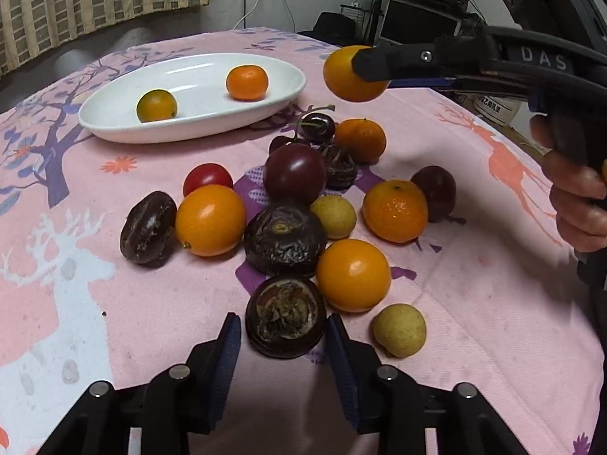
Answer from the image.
If the photo were a map with north at the top, would the red tomato at pixel (207, 177) be north of the dark wrinkled mangosteen?
Answer: Yes.
When the tangerine at pixel (247, 82) and the smooth orange fruit at pixel (344, 78) are slid together sideways, which edge of the tangerine at pixel (247, 82) makes contact, right or left?
Answer: Right.
Suppose the lens is sharp at the distance of the tangerine at pixel (247, 82). Is the smooth orange fruit at pixel (344, 78) blurry from being in front of the focus or behind the focus?
Answer: In front of the focus.
If you scatter-plot the objects' pixel coordinates on matplotlib's default y-up axes without inverting them, which of the greenish-yellow citrus or the red tomato at pixel (207, 177) is plotted lower?
Answer: The greenish-yellow citrus.
Would it be a mistake to say the dark wrinkled mangosteen is farther from the camera than the greenish-yellow citrus?
Answer: Yes.
Sorting items by how far they are from the camera, closest first, does the dark wrinkled mangosteen come after the greenish-yellow citrus?
Answer: No.
